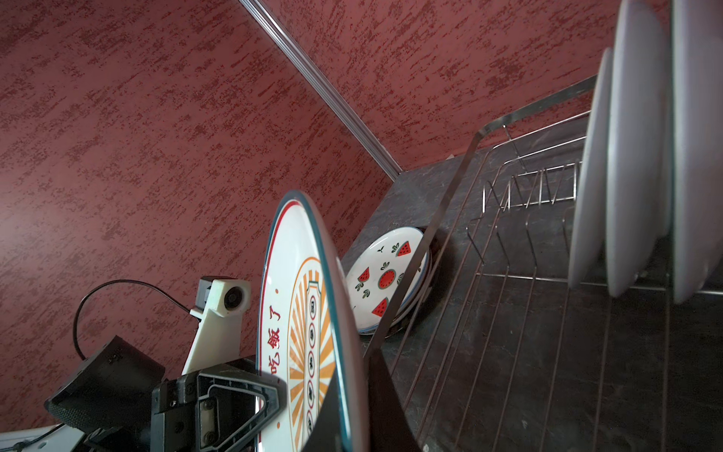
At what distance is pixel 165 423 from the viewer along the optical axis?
0.190m

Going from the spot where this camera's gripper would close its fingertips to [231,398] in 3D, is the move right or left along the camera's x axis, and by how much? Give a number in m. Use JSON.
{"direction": "left", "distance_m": 0.102}

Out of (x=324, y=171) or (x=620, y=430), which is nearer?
(x=620, y=430)

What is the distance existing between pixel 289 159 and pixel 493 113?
519 millimetres

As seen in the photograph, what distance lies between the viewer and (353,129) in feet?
2.656

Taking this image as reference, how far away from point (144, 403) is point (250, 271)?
44.8 cm

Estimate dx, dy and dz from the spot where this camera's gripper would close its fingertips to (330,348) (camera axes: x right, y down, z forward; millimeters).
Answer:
(-14, 15, 43)

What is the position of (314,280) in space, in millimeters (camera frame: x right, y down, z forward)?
(-26, 35, 155)

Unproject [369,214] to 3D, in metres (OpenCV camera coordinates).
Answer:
(0.042, -0.016, 0.849)

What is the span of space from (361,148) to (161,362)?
74.8 centimetres

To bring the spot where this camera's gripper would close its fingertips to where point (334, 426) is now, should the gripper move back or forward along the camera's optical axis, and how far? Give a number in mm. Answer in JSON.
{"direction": "back", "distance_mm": 33}

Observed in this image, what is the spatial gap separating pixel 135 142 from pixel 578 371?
0.823m

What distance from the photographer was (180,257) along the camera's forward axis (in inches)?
23.73

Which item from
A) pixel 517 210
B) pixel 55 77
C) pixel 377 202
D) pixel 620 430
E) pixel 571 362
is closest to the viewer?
pixel 620 430

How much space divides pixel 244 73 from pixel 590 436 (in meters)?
0.855

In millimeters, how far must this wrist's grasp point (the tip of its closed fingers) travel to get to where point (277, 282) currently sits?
122

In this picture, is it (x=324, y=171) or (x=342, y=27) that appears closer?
(x=342, y=27)

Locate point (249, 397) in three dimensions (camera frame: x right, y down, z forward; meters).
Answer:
(-0.087, 0.136, 0.207)

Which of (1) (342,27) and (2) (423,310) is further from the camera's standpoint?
(1) (342,27)

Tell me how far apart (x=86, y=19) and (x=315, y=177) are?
57.4 cm

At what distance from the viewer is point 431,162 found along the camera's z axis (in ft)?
2.484

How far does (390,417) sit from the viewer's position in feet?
0.208

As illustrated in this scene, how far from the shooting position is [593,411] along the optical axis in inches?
7.82

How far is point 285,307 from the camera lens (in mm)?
191

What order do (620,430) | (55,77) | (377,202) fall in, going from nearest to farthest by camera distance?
1. (620,430)
2. (55,77)
3. (377,202)

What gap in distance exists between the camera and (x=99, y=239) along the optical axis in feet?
1.764

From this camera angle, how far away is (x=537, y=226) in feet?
1.121
